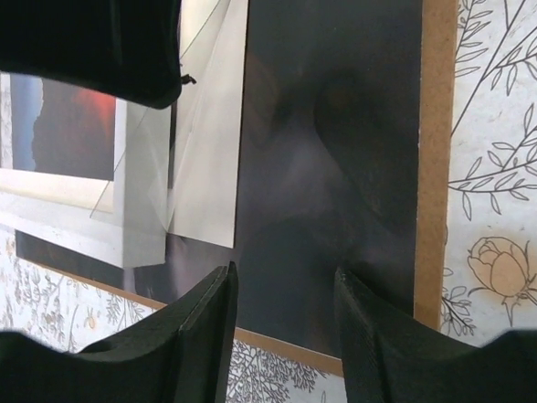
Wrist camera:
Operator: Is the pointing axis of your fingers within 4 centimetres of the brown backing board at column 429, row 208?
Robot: No.
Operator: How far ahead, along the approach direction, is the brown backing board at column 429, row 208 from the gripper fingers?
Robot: 0.006 metres.
